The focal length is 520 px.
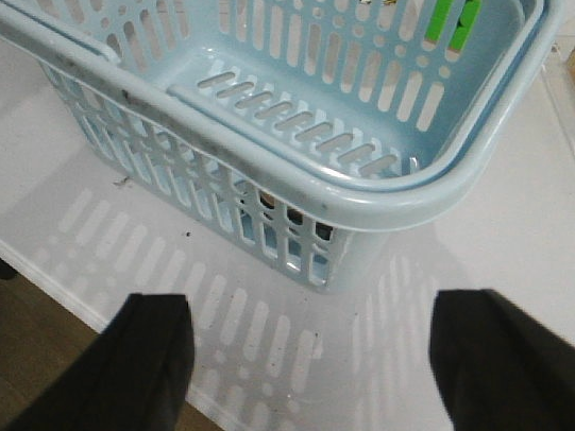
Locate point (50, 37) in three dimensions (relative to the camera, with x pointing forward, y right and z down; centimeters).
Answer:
(25.6, -11.6, -8.7)

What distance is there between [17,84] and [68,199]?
0.14 m

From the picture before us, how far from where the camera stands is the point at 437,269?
1.345ft

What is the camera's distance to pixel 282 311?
38.7cm

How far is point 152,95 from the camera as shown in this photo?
24.1cm

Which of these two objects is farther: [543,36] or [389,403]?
[389,403]

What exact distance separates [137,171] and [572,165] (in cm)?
37.7

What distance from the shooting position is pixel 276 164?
0.22 meters

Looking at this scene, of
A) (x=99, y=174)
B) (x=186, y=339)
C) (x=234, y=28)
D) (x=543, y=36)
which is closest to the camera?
(x=186, y=339)

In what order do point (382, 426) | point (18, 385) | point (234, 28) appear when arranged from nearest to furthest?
point (382, 426) < point (234, 28) < point (18, 385)

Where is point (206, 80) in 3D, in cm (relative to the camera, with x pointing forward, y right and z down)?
(49.2, -7.6, -12.8)

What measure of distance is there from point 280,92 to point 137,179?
6.15 inches

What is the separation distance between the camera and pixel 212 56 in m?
0.51

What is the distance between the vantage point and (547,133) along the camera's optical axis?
486 mm

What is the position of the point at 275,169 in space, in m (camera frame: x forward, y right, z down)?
(0.224, -0.005, -0.020)

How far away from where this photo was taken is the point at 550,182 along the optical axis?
45.7 centimetres

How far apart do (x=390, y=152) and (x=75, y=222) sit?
266 mm

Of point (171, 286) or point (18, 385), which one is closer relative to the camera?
point (171, 286)

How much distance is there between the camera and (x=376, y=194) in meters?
0.22

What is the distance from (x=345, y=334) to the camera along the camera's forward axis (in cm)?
38.1

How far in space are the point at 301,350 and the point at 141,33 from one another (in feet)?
0.94

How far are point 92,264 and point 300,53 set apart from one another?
0.25 m
